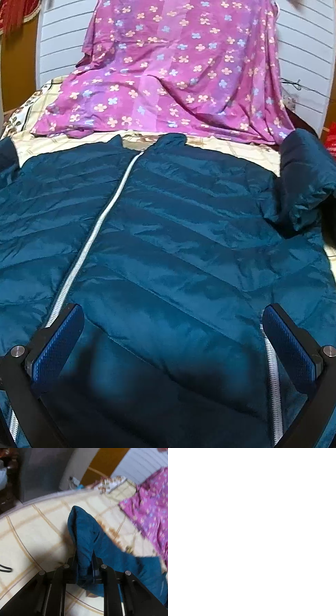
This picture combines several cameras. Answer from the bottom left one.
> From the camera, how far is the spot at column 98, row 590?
I'd say 0.119 m.
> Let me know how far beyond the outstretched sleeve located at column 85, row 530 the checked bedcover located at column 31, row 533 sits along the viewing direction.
By about 0.050 m.
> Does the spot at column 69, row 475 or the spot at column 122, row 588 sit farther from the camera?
Looks like the spot at column 69, row 475.
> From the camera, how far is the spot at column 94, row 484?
About 0.624 m.
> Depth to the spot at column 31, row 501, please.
Close to 0.223 m.
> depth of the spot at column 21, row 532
The depth is 0.153 m.
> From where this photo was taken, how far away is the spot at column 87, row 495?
The spot at column 87, row 495 sits about 0.387 m away.
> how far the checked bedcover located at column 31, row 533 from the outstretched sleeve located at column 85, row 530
I'd say 0.140 m.
